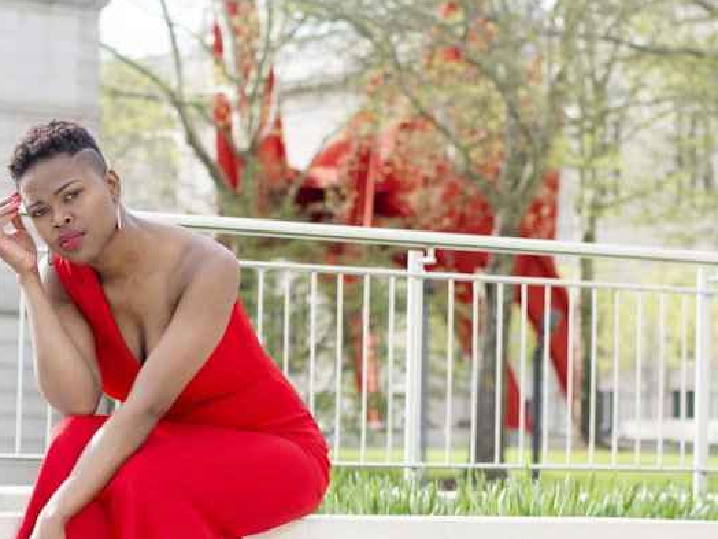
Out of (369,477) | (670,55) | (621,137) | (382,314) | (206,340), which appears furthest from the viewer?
(621,137)

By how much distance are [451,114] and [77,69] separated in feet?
31.2

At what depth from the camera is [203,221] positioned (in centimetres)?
660

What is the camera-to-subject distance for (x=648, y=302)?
154 ft

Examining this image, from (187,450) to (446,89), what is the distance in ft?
62.4

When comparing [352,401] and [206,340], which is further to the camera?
[352,401]

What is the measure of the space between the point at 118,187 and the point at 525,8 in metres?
19.1

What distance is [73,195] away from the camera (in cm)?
475

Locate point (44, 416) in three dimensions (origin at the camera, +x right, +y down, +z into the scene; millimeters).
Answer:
(-1431, 666, 8498)

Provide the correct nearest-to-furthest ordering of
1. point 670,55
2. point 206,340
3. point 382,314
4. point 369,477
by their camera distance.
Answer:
point 206,340 → point 369,477 → point 382,314 → point 670,55

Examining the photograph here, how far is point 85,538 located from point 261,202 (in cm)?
2363

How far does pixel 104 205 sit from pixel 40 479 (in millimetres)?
723

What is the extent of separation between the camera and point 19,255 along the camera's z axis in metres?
4.92

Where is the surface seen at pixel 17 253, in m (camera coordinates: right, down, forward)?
(-0.90, -0.04, 4.93)

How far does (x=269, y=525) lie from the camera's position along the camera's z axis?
4.95 meters

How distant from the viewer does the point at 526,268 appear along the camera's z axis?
23446mm

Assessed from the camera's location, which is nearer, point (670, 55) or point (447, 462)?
point (447, 462)

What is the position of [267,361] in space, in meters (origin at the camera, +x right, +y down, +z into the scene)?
(-0.24, 0.25, 5.00)

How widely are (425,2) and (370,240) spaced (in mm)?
15771

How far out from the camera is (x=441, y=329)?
21851 mm

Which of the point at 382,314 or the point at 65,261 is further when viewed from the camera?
the point at 382,314

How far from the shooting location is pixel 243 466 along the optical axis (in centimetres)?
480

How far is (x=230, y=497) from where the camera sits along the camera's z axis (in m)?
4.75
